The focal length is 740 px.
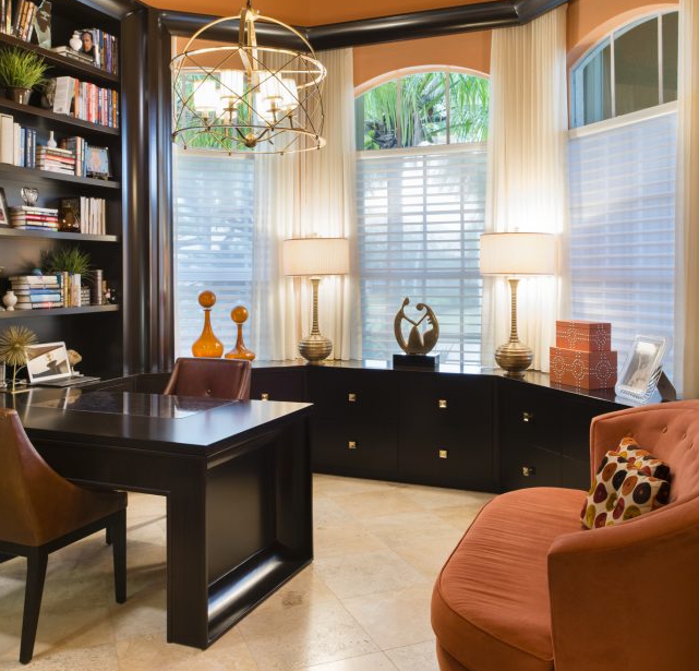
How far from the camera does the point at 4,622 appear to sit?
2.83 meters

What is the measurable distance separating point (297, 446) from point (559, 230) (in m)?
2.23

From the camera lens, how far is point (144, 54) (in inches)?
184

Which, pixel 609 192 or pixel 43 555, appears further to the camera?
pixel 609 192

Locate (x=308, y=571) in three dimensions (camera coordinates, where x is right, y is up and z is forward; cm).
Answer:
(-19, -106, 331)

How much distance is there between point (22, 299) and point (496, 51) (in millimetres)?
3238

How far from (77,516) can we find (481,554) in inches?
58.6

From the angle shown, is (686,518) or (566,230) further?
(566,230)

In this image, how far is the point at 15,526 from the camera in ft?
8.59

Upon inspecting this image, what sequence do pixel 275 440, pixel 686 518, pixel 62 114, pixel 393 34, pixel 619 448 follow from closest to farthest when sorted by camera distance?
1. pixel 686 518
2. pixel 619 448
3. pixel 275 440
4. pixel 62 114
5. pixel 393 34

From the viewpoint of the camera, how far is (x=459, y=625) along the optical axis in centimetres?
192

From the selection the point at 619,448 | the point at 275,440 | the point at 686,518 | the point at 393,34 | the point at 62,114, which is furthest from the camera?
the point at 393,34

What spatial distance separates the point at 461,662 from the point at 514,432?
99.0 inches

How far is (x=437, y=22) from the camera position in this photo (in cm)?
485

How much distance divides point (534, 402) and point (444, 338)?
3.77 feet

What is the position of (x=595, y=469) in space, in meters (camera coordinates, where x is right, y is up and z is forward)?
(0.95, -0.52, 2.83)

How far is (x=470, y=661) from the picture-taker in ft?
6.15

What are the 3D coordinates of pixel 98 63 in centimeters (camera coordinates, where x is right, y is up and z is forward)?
(-150, 163, 447)

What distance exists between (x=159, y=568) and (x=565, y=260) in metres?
2.89

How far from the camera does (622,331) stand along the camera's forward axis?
4177mm

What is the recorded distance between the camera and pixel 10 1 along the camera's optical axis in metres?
3.85

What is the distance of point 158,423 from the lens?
298cm

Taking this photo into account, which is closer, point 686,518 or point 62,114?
point 686,518
